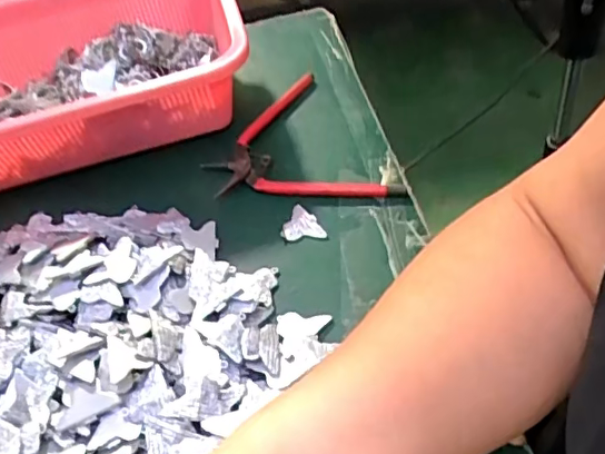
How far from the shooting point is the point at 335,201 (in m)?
0.433

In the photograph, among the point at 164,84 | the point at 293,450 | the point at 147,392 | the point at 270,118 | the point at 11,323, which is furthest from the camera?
the point at 270,118

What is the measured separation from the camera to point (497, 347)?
27.5 cm

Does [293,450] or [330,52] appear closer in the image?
[293,450]

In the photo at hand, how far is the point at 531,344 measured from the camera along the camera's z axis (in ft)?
0.916

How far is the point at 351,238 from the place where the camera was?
1.328 ft

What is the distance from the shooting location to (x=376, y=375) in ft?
0.863

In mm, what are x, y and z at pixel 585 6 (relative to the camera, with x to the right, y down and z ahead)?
(366, -286, 814)

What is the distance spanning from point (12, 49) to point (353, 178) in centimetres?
32.4

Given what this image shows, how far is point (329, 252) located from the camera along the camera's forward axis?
15.82 inches

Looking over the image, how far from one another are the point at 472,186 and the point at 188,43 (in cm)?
123.9

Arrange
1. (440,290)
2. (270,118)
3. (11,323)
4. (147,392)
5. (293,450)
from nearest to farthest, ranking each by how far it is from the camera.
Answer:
(293,450) → (440,290) → (147,392) → (11,323) → (270,118)

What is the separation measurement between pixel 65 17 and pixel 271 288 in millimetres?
320

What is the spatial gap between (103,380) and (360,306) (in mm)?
149

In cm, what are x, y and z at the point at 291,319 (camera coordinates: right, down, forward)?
(-0.6, 5.4, 36.8)

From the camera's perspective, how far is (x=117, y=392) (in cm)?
33.0

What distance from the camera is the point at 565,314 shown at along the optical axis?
11.11 inches

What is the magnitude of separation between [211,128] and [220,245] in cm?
11.4

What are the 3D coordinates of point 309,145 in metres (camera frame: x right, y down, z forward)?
(0.005, -0.062, 0.477)

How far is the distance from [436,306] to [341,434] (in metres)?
0.072

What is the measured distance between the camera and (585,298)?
28.3 cm

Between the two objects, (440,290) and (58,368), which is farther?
(58,368)

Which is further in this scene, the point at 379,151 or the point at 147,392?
the point at 379,151
